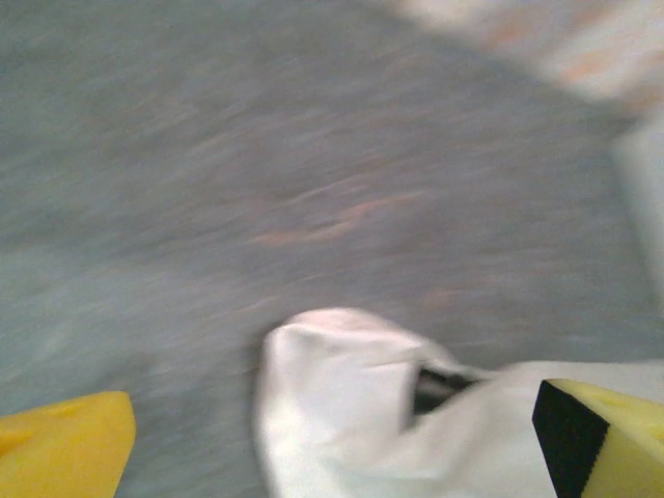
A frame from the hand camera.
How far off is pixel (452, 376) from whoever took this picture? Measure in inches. 14.1
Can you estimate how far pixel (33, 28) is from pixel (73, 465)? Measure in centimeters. 34.6
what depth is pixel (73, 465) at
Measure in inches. 2.7
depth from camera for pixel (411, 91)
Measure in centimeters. 44.3
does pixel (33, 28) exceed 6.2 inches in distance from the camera yes
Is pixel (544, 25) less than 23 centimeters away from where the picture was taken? no
